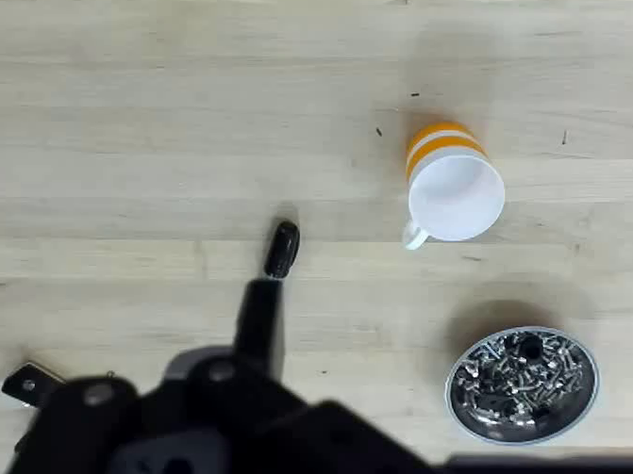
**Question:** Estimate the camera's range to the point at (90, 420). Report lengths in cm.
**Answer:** 10.2 cm

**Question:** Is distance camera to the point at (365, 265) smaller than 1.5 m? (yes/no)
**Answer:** Yes

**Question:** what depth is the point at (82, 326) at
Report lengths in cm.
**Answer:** 69.2 cm

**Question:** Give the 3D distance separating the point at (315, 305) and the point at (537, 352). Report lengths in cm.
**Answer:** 21.9 cm

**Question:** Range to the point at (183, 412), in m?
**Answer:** 0.113 m

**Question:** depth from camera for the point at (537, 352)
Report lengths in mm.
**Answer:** 663 mm

